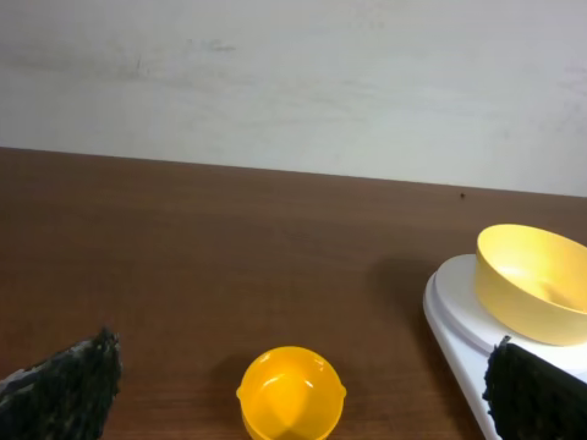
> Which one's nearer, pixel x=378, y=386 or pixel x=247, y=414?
pixel x=247, y=414
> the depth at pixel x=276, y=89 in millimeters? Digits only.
567
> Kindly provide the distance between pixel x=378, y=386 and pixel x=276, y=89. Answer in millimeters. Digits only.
422
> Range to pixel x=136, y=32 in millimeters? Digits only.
520
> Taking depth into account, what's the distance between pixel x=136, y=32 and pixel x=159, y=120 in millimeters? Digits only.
116
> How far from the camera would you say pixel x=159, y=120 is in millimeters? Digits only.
580
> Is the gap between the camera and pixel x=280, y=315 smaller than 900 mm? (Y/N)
Y
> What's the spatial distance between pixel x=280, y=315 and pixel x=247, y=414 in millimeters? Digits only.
120
